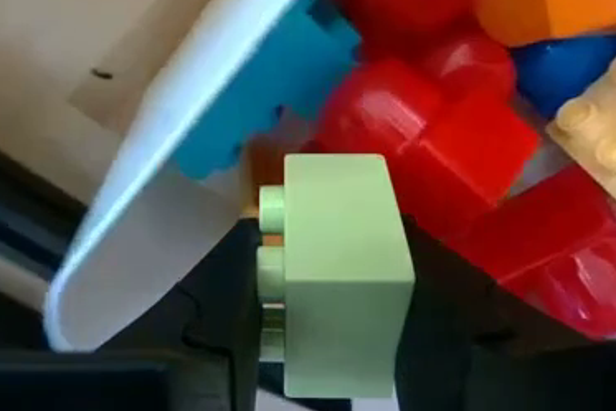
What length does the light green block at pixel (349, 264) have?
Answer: 4.1 centimeters
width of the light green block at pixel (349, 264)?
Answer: 1.9 centimeters
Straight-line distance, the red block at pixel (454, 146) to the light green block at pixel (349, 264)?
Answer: 3.9 centimeters
